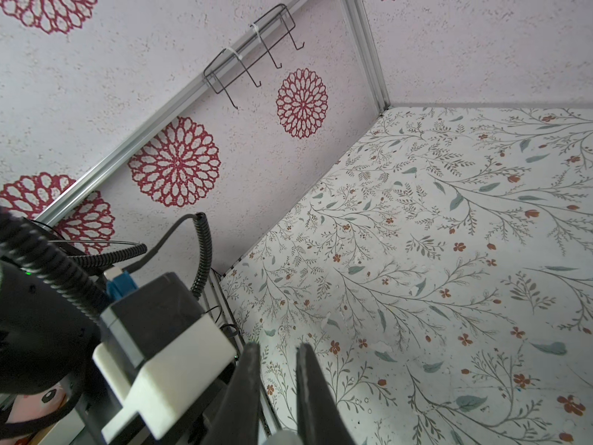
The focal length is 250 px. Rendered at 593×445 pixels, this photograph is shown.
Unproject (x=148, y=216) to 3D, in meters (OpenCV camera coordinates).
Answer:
(-0.367, -0.016, 0.588)

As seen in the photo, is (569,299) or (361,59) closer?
(569,299)

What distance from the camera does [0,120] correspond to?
0.404 metres

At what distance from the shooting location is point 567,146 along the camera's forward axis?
43.1cm

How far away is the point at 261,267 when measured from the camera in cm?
61.7

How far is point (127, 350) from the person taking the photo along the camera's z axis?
0.085 metres

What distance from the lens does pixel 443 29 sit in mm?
566

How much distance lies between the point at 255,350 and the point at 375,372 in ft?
1.134

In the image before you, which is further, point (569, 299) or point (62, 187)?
point (62, 187)

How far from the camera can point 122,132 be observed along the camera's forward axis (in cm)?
50.4

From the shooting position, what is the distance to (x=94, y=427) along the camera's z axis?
142 mm

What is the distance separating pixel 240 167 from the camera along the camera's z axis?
66.9 cm

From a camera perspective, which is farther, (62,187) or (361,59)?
(361,59)

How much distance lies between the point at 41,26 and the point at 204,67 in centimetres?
27.8

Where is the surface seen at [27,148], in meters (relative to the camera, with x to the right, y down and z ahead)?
(-0.514, -0.133, 0.435)

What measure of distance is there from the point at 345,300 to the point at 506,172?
348mm

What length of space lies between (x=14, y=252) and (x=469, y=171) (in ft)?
1.971
